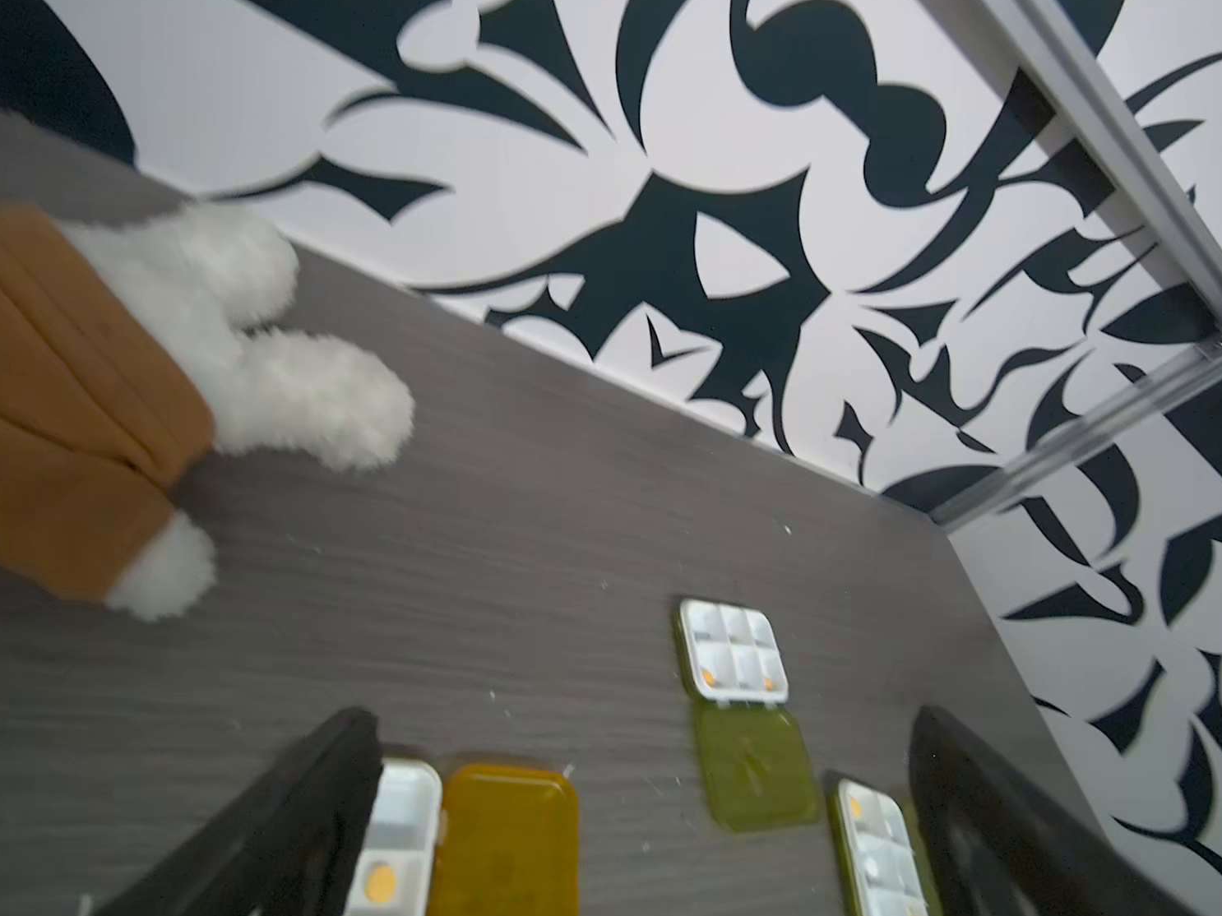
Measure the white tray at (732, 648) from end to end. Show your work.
True span ≈ 6.9 cm
Edge pixels: (734, 606), (734, 701)
Span in the image = 701 - 606 = 95 px
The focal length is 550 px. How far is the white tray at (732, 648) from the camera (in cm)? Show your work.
Distance from the camera = focal length · true span / span in the image = 550 · 6.9 / 95 = 39.9 cm
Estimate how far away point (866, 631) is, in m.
0.577
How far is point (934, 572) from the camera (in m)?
0.777
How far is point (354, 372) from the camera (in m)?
0.318
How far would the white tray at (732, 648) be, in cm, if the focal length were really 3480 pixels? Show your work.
Distance from the camera = focal length · true span / span in the image = 3480 · 6.9 / 95 = 252.8 cm
